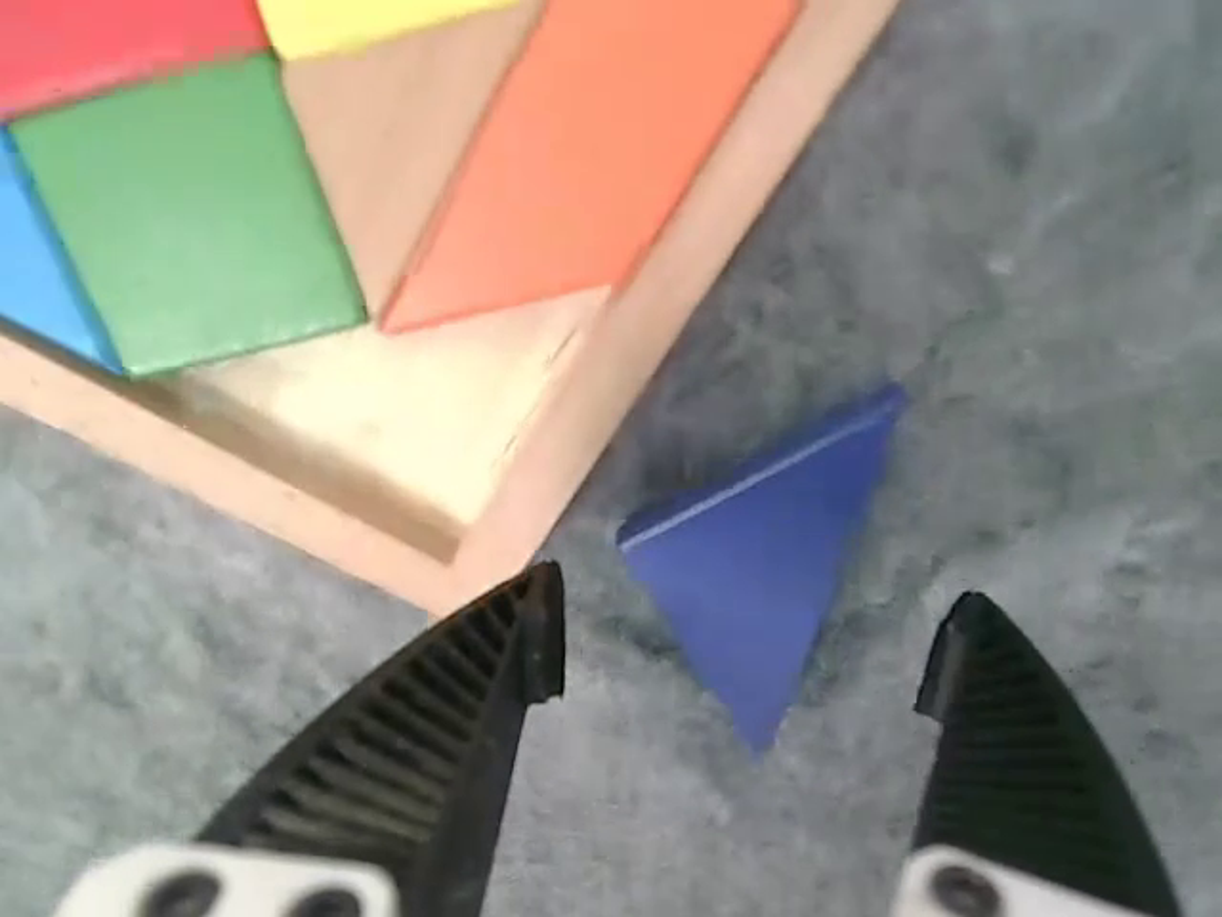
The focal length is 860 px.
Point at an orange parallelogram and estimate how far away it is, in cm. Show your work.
Location: (575, 155)
Endpoints: (491, 101), (669, 214)
Apparent size = √((669 - 491)² + (214 - 101)²) = 211 px
Real size ≈ 2.8 cm
Depth = focal length × real size / apparent size = 860 × 2.8 / 211 = 11.4 cm
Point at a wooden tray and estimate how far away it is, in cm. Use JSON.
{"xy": [726, 191], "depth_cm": 11.5}
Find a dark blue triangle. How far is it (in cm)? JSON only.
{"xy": [764, 545], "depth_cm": 14.0}
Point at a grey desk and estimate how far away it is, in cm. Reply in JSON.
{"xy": [1070, 287], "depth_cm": 13.1}
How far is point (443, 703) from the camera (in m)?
0.099
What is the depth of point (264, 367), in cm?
13.4
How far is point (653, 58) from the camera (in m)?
0.110
